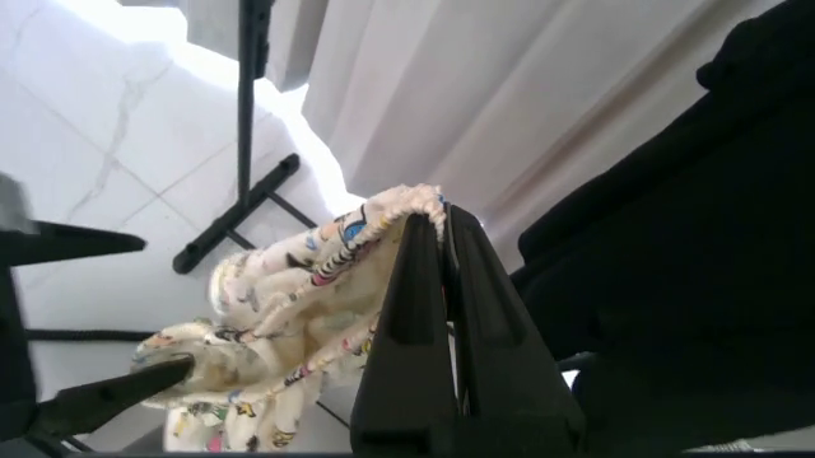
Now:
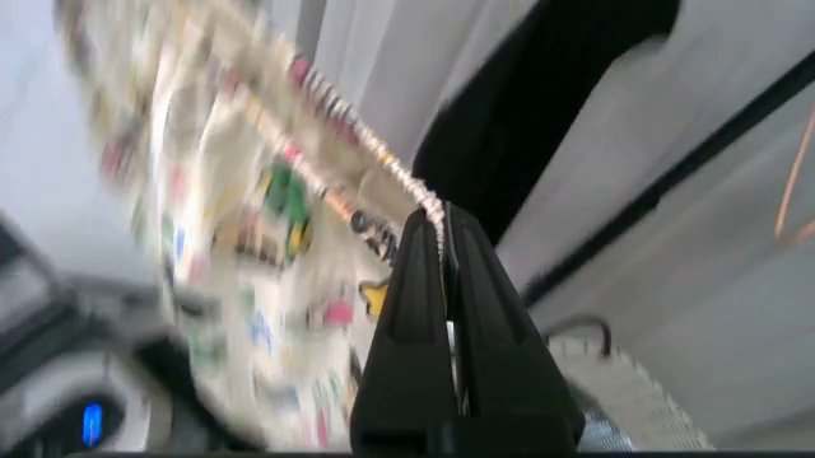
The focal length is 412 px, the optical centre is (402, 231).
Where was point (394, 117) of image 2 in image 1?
[427, 111]
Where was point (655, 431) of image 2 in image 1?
out of view
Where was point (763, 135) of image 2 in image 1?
out of view
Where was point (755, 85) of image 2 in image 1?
out of view
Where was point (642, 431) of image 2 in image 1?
out of view
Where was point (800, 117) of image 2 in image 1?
out of view
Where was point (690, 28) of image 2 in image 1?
out of view
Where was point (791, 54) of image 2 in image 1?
out of view
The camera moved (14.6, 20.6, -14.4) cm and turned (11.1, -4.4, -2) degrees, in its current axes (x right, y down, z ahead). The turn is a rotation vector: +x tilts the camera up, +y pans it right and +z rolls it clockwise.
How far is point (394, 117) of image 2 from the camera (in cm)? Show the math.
In image 1: (427, 111)
Lens distortion: small
Without the rotation = (427, 111) rotated by (-11.1, 4.4, 2) degrees = (460, 195)
Disparity in y = 195 - 117 = 78 px
Pixels from centre = 195 - 231 = -36 px
Depth = (focal length * move down - pixels from centre * move ahead) / disparity = (412 * 20.6 - (-36) * (-14.4)) / 78 = (8487.2 - 518.4) / 78 = 7968.8 / 78 = 102.2 cm
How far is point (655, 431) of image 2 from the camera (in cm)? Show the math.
In image 1: out of view, so can't triangulate
Depth by eye: about 72.1 cm
